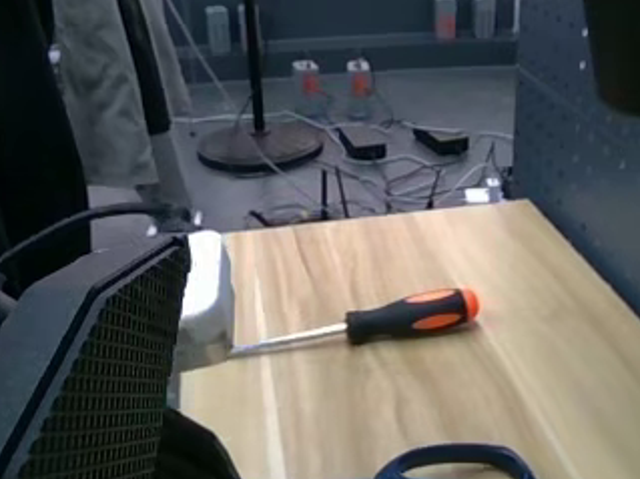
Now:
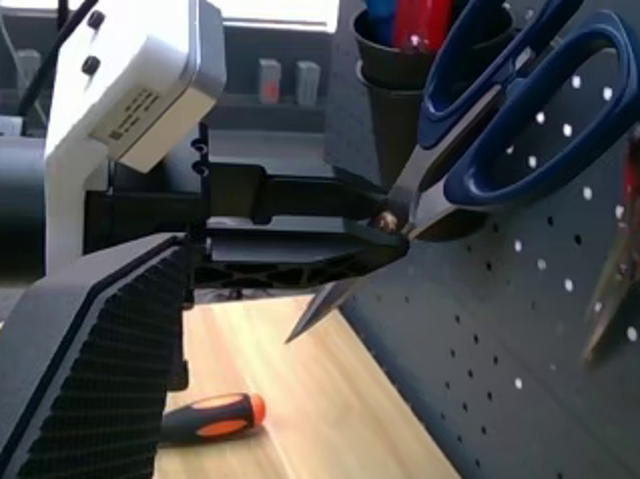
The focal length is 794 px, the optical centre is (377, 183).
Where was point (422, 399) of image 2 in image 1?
[639, 296]
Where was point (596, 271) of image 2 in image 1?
out of view
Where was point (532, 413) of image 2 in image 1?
out of view
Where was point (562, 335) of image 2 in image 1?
out of view
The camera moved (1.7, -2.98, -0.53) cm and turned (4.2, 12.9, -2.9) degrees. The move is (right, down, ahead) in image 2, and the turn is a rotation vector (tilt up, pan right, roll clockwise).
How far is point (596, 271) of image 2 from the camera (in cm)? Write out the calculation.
In image 1: out of view, so can't triangulate
Depth ≈ 35.5 cm
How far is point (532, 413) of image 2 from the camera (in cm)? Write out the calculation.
In image 1: out of view, so can't triangulate
Depth ≈ 41.5 cm
